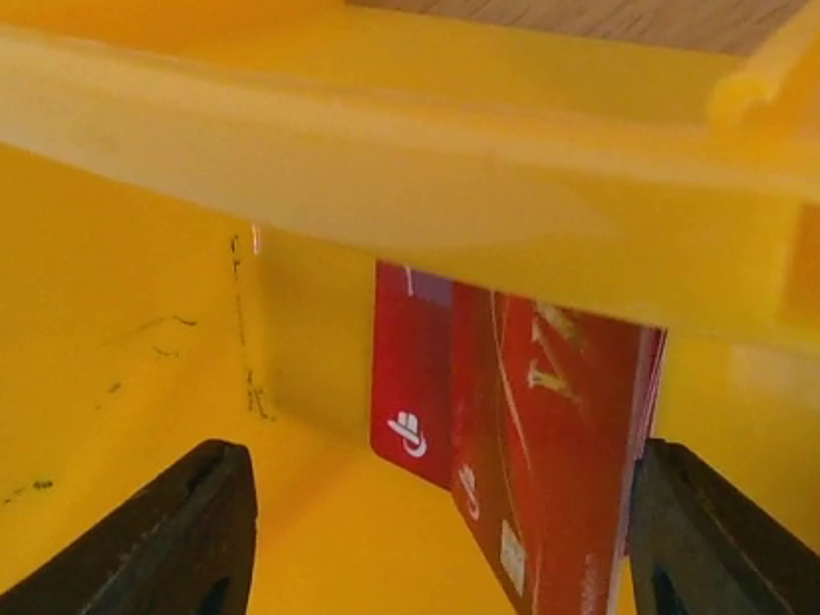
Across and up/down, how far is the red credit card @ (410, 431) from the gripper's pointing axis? 7 millimeters left, 40 millimeters down.
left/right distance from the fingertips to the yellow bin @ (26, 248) 66 millimeters left.
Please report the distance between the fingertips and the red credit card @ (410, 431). About 67 millimeters.
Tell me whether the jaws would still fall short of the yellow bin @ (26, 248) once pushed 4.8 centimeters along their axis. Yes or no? No.
